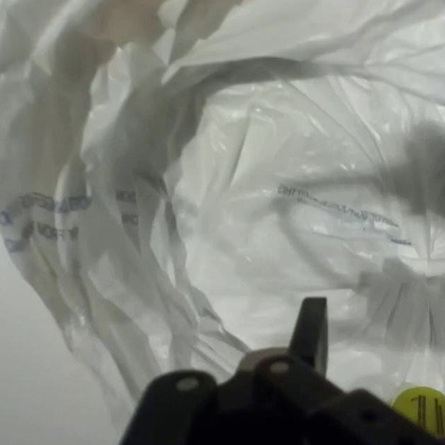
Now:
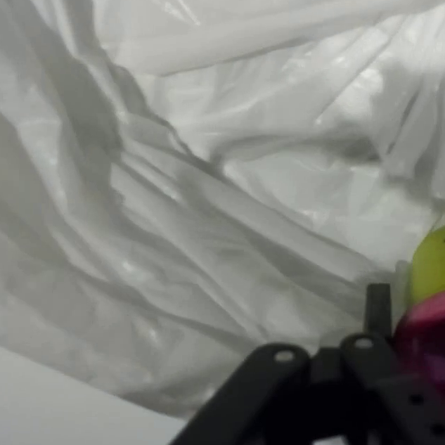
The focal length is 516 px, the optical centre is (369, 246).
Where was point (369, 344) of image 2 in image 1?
on the gripper
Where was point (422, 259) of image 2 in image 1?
hidden
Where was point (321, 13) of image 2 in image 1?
[317, 276]
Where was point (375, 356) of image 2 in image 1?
on the gripper
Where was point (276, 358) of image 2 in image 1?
on the gripper
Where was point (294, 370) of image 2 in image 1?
on the gripper
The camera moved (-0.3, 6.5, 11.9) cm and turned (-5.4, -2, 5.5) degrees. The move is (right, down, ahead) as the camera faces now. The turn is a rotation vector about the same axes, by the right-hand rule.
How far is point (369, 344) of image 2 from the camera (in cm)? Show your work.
In image 1: it moves with the camera, so can't triangulate
Depth: about 12.4 cm
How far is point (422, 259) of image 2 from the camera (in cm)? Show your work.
In image 1: hidden, so can't triangulate
Depth: about 17.3 cm
